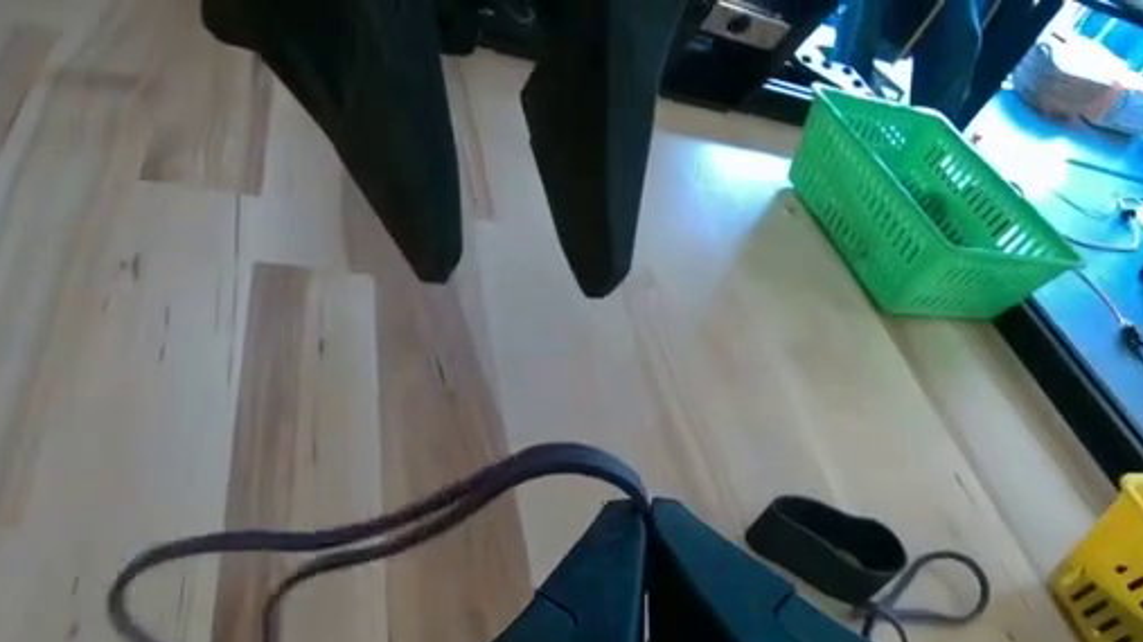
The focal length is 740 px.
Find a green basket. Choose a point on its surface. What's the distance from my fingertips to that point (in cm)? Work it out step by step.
Where the fingertips would meet: at (653, 530), depth ≈ 10.9 cm
Green basket: at (952, 248), depth ≈ 35.5 cm
Forward = object depth - fingertip depth = 35.5 - 10.9 = 24.6 cm
Right of the fingertips ≈ 17.0 cm
Down from the fingertips ≈ -9.5 cm
Total distance = sqrt(forward^2 + right^2 + down^2) = sqrt(24.6^2 + 17.0^2 + (-9.5)^2) = 31.4 cm
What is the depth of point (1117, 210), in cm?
336.4
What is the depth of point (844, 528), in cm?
26.0
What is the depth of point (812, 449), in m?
0.31
